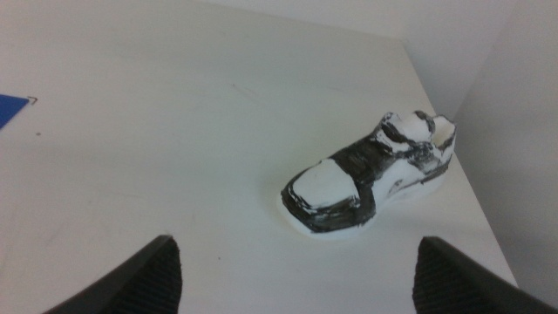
left or right of the jaws: the shoe
Reply in plain English.
Right for the shoe.
How much approach distance remains between the fingertips and the shoe in cm? Reply in plain English.
The shoe: 15.8 centimeters.
